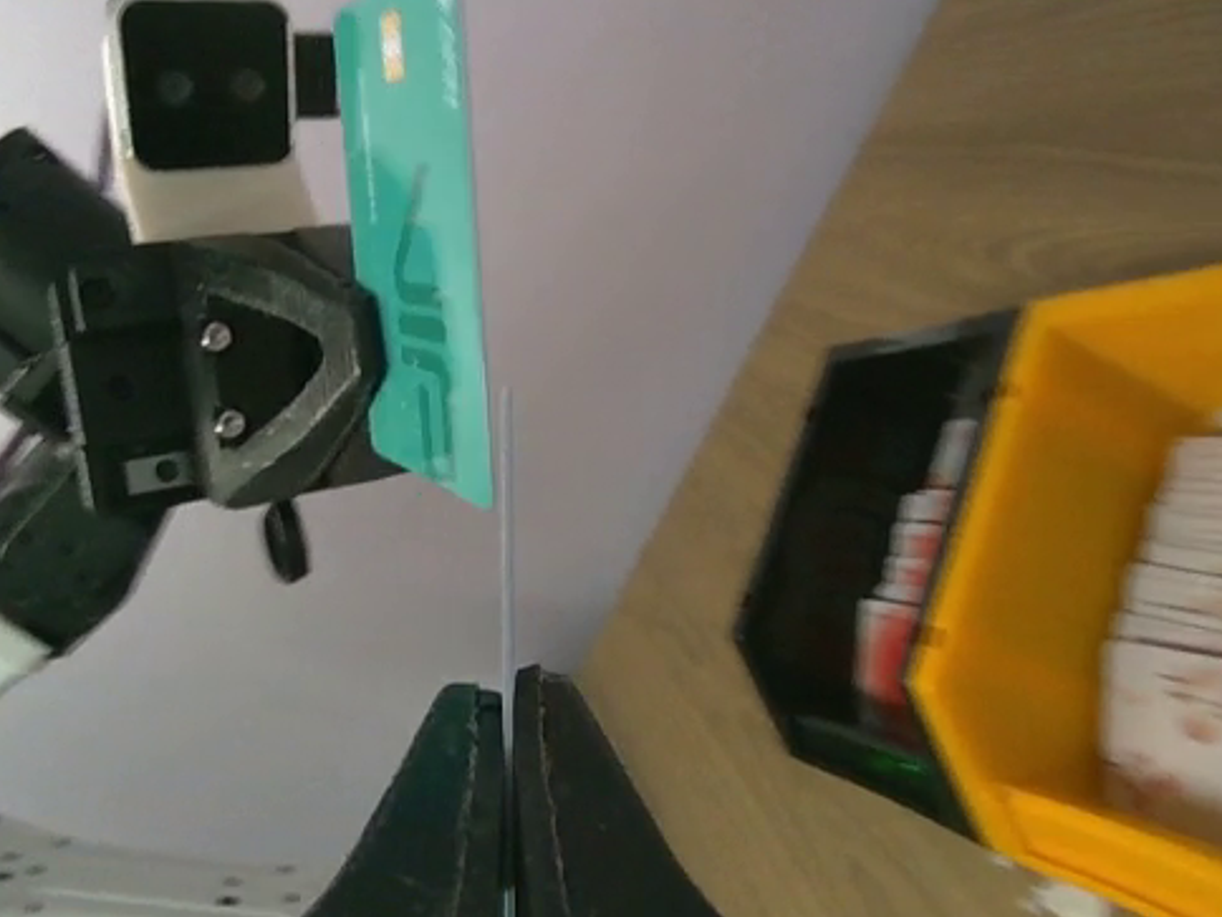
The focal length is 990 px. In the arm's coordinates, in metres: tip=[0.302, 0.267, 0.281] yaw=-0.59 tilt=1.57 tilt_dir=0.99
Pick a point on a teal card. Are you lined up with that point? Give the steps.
Teal card: pixel (397, 39)
Where the gripper would land if lowered straight down: right of the picture
Gap right in the picture ≈ 0.036 m (measured parallel to the ground, though from here the point appears left of the landing spot)
Gap up in the picture ≈ 0.097 m
Picture right, in the arm's axes = (cos(yaw), sin(yaw)) = (cos(-0.59), sin(-0.59)) = (0.831, -0.556)
Picture up, in the arm's axes = (-sin(yaw), cos(yaw)) = (0.556, 0.831)
Move = gap right × picture right + gap up × picture up = 0.036 × (0.831, -0.556) + 0.097 × (0.556, 0.831) = (0.084, 0.061) m
New position = tip + move = (0.302, 0.267) + (0.084, 0.061) = (0.386, 0.328) m
Length of the move = √(0.084² + 0.061²) = 0.104 m
Lined up (within 0.02 m)? 0.104 ≥ 0.02, so no
